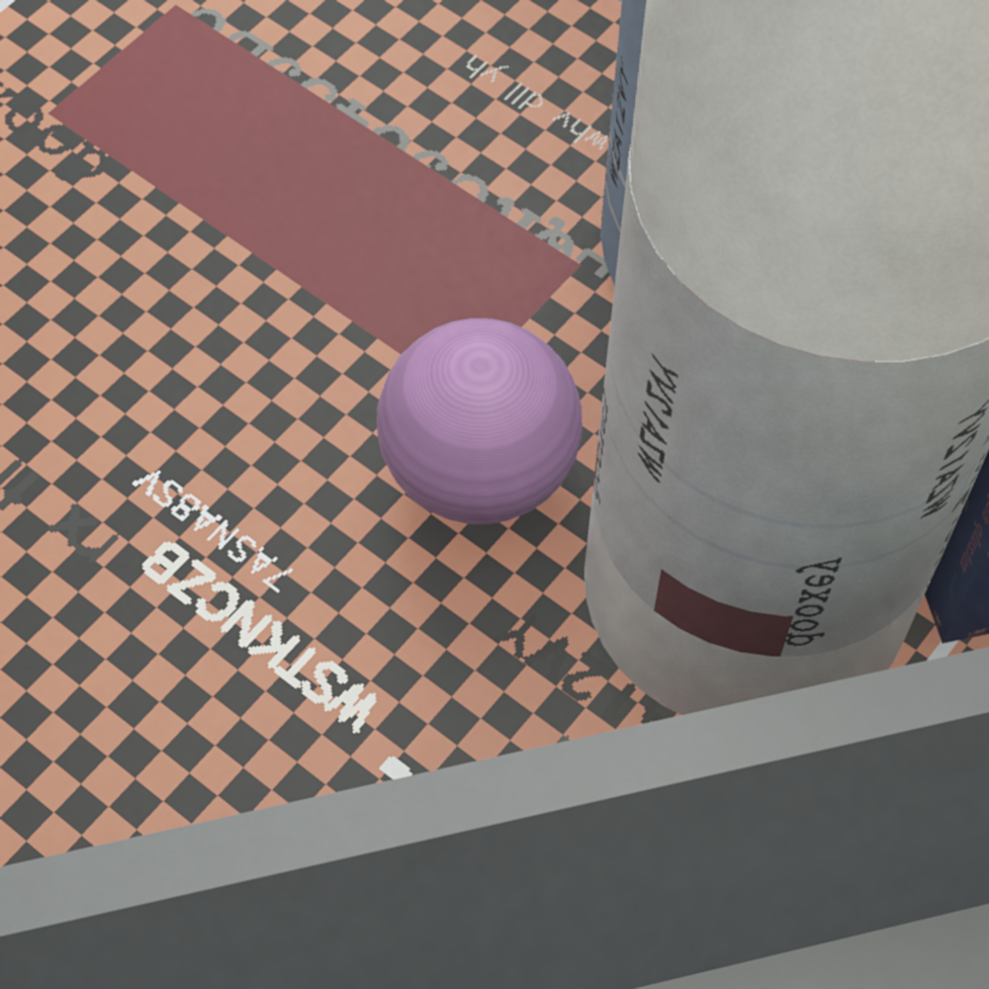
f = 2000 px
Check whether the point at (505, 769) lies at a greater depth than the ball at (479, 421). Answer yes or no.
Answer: no
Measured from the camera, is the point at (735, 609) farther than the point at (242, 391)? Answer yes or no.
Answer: no
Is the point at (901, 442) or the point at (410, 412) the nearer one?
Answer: the point at (901, 442)
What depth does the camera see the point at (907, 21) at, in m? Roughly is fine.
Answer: 0.27 meters
